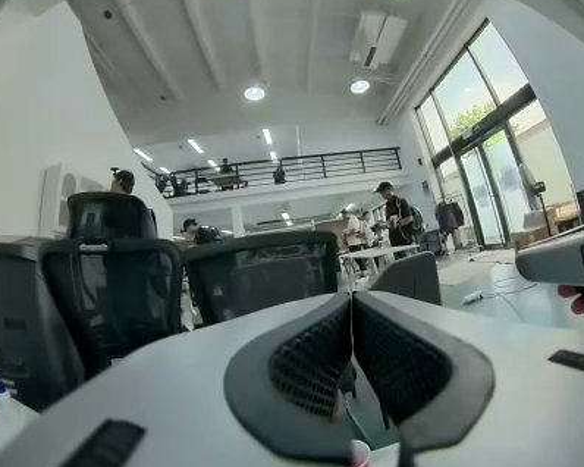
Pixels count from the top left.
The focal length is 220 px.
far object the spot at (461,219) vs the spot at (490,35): The spot at (461,219).
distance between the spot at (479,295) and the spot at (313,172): 4.98 meters.
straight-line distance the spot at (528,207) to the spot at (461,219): 1.66 meters.
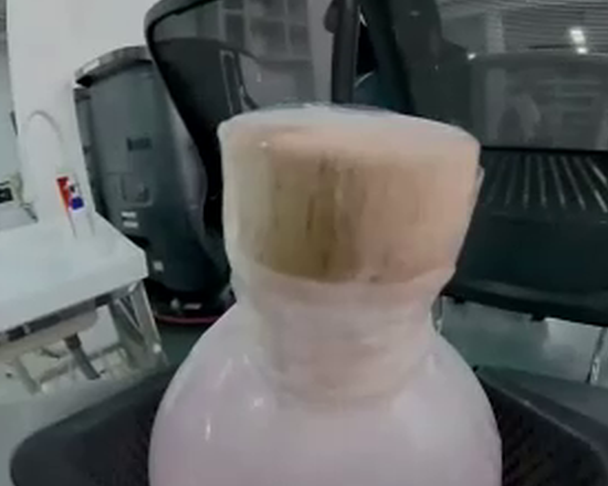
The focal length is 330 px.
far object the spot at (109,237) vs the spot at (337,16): The spot at (109,237).
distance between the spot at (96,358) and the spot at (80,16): 1.44 meters.
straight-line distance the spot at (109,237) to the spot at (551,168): 0.90 meters.
